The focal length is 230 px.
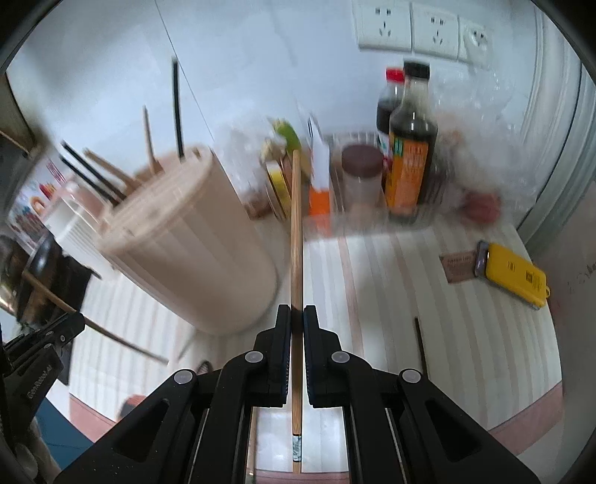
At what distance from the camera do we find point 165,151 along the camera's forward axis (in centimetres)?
34.8

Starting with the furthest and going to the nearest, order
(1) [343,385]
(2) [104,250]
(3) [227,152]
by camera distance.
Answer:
(3) [227,152]
(2) [104,250]
(1) [343,385]

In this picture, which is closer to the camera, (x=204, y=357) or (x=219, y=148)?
(x=204, y=357)

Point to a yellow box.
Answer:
(515, 275)

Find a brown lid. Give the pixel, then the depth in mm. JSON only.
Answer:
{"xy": [361, 174], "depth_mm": 262}

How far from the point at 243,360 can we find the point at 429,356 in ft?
0.829

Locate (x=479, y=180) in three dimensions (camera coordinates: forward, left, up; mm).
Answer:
(226, -251, 100)

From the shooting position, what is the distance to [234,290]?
0.224 m

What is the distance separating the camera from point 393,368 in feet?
0.755

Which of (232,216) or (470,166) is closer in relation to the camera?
(232,216)

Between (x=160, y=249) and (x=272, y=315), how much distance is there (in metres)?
0.186

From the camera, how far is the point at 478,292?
250 millimetres

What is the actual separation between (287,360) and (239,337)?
0.230 m

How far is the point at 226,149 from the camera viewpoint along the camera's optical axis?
34.8cm

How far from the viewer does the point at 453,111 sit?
0.752 ft

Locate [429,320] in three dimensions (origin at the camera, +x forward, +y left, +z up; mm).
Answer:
(251, -172, -86)

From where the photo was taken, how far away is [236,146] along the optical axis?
31.9cm

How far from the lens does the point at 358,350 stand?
9.92 inches

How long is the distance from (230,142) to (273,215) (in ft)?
0.487
